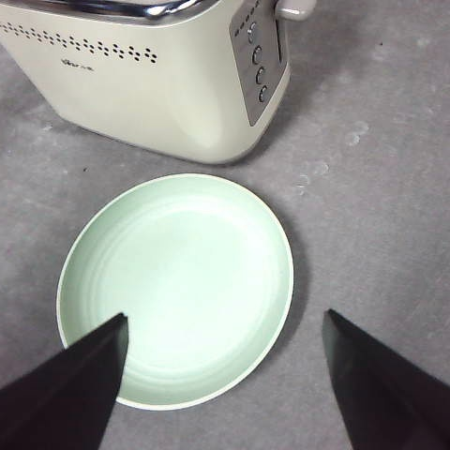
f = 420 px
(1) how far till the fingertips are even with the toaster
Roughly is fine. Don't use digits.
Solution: twenty-two centimetres
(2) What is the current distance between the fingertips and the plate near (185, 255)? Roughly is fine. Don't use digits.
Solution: twenty-five centimetres
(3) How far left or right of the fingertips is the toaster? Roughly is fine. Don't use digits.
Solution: three centimetres to the left
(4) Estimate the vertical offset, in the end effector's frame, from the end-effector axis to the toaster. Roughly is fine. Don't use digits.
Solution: six centimetres up
